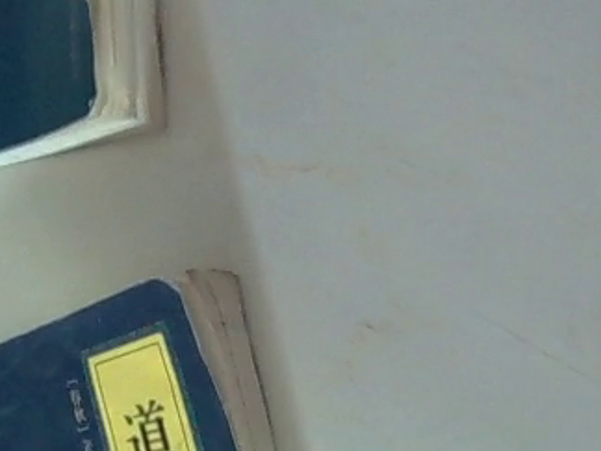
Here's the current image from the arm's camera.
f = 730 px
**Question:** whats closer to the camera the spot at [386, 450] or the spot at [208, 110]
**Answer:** The spot at [386, 450]

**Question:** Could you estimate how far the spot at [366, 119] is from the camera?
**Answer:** 0.180 metres

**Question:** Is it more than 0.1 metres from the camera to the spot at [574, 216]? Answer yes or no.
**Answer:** Yes

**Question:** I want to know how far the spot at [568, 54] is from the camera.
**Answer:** 0.161 metres

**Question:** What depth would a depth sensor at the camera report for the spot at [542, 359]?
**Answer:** 0.157 metres

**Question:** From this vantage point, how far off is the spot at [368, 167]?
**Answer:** 0.179 metres

